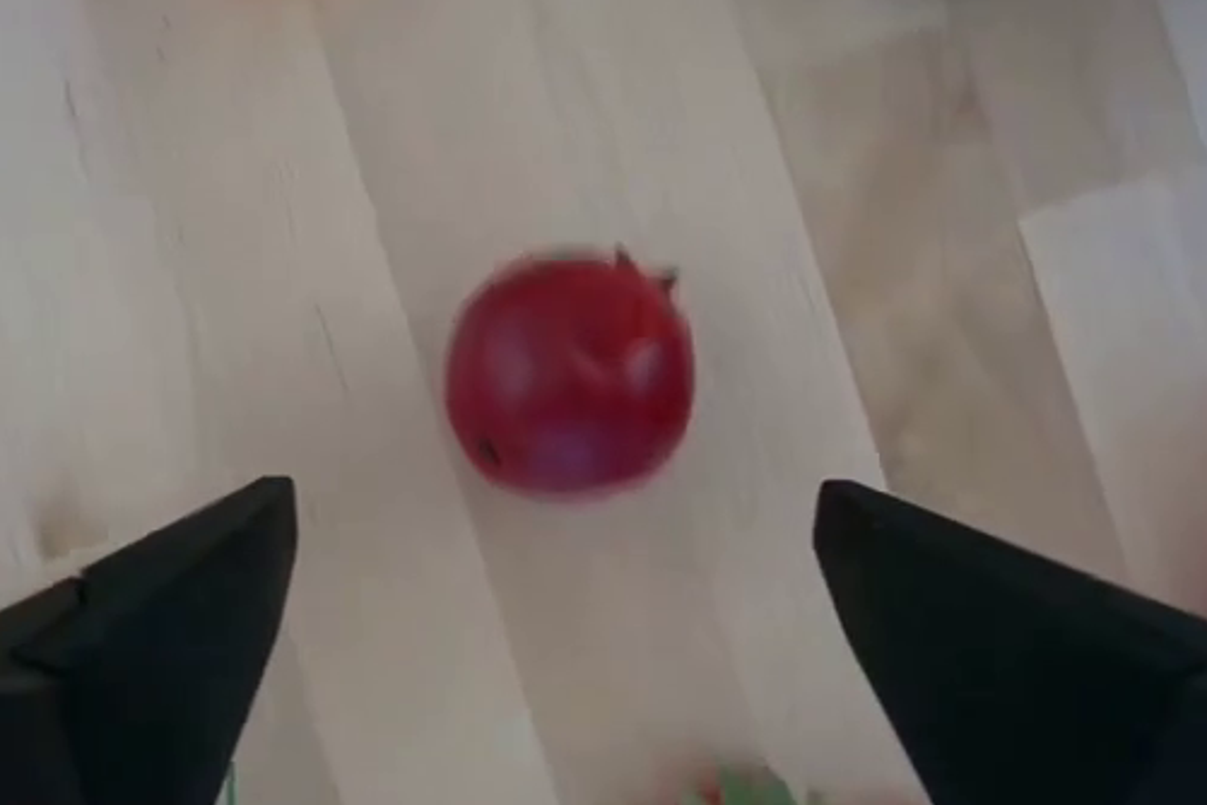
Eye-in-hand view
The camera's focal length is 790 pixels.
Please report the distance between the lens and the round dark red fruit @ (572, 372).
About 0.137 m
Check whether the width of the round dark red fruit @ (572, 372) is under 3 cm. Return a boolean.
False
